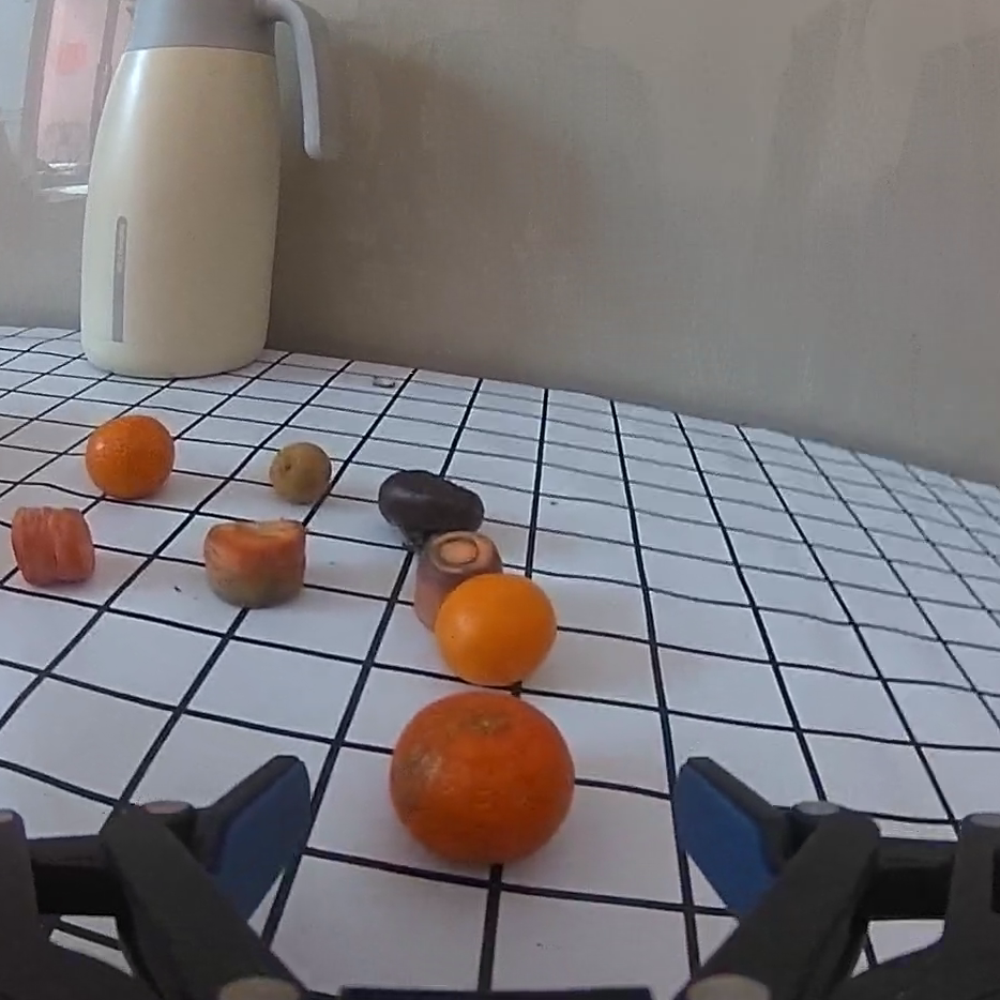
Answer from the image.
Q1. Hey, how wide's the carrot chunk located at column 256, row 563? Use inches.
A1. Best guess: 1.4 inches.

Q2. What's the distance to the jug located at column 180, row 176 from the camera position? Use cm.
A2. Around 41.5 centimetres.

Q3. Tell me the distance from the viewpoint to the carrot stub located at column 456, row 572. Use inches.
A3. Looks like 10.4 inches.

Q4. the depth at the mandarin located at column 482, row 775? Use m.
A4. Its depth is about 0.171 metres.

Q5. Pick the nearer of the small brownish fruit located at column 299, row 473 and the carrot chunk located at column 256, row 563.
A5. That's the carrot chunk.

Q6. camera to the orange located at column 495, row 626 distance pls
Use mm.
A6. It's about 240 millimetres away.

